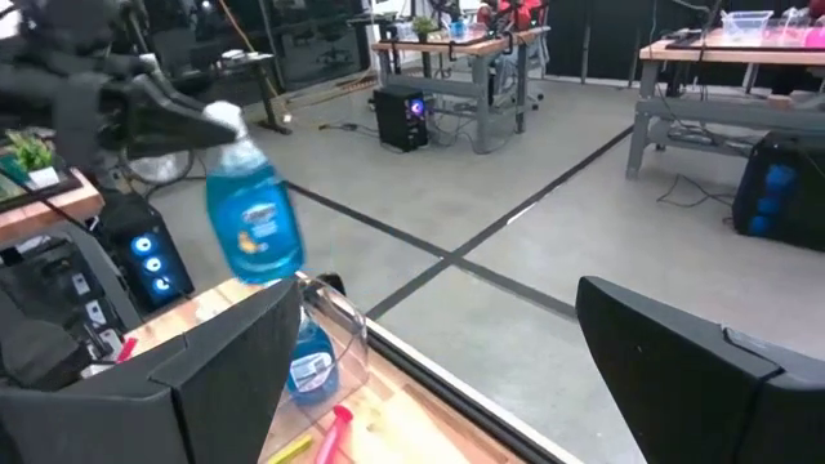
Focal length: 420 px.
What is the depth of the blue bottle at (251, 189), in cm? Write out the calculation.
Actual span ≈ 6.5 cm
Edge pixels: (207, 204), (281, 179)
Span in the image = sqrt((281 - 207)^2 + (204 - 179)^2) = 78 px
Distance from the camera = focal length * actual span / span in the image = 420 * 6.5 / 78 = 35.0 cm
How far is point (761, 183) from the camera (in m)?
2.043
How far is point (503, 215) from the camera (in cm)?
262.9
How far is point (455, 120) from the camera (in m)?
3.801
